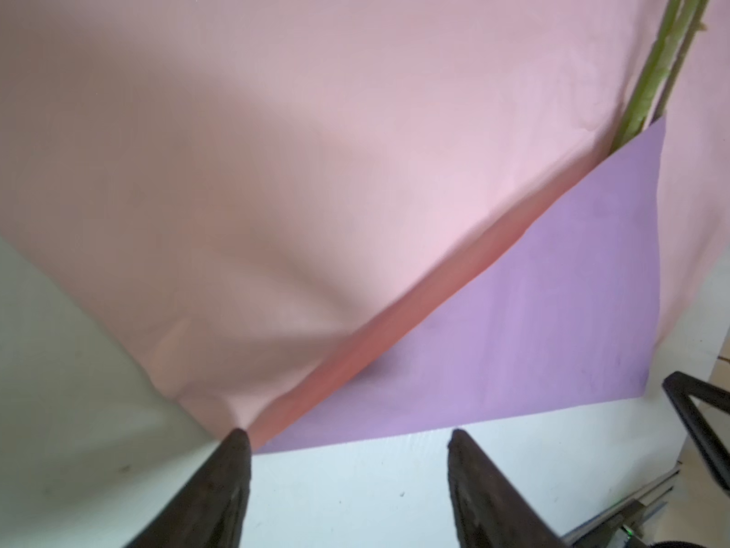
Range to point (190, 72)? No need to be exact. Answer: From the lens, point (190, 72) is about 7 centimetres away.
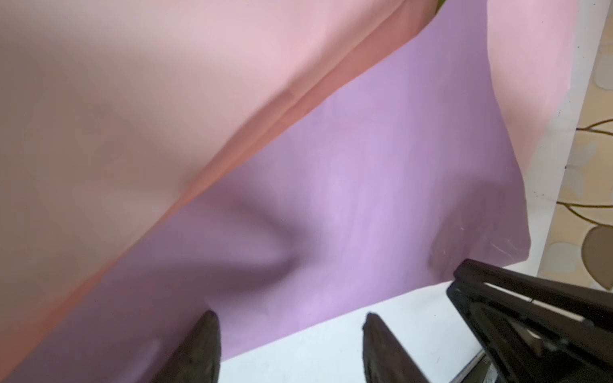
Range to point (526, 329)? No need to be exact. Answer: From the lens, point (526, 329) is about 14 centimetres away.
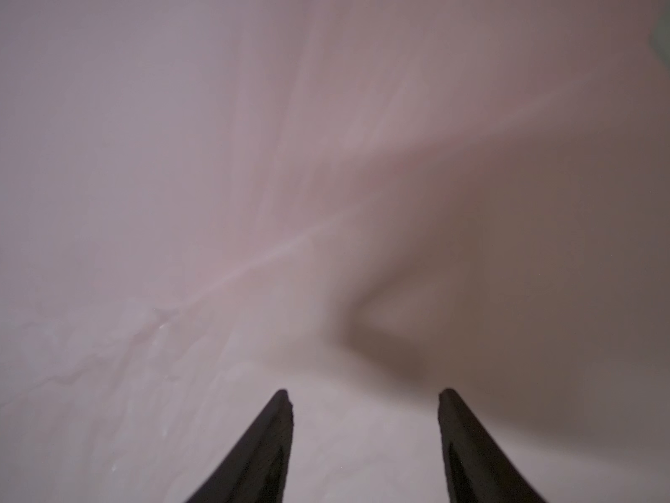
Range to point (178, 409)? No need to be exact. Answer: From the lens, point (178, 409) is about 15 centimetres away.
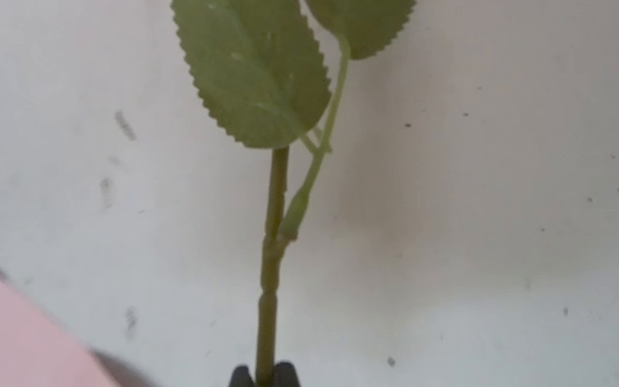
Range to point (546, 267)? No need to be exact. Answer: From the lens, point (546, 267) is about 13 centimetres away.
